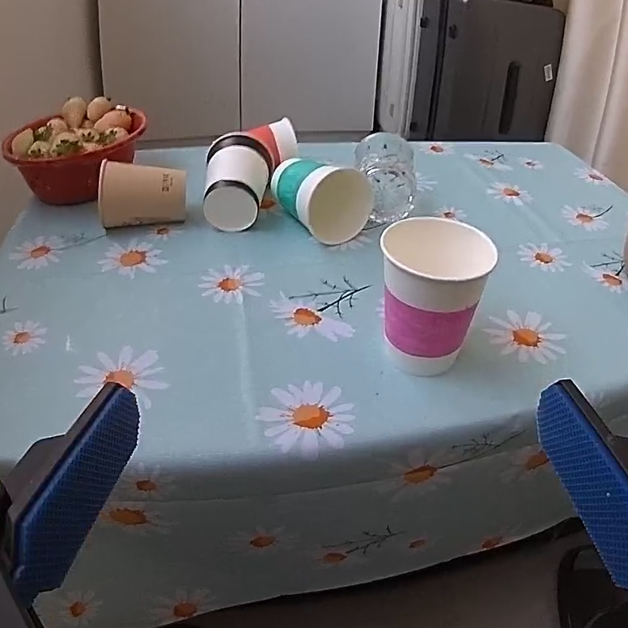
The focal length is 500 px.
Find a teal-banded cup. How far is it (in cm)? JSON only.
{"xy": [328, 198], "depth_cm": 45.5}
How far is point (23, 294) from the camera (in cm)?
37.7
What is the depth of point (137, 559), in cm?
29.5
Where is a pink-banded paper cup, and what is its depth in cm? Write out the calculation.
Pixel: (417, 341)
Edge pixels: (437, 217), (444, 370)
Size in pixels = sqrt((444 - 437)^2 + (370 - 217)^2) = 153 px
Physical size: about 10.5 cm
Distance = focal length * physical size / size in pixels = 500 * 10.5 / 153 = 34.3 cm
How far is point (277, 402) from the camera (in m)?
0.310
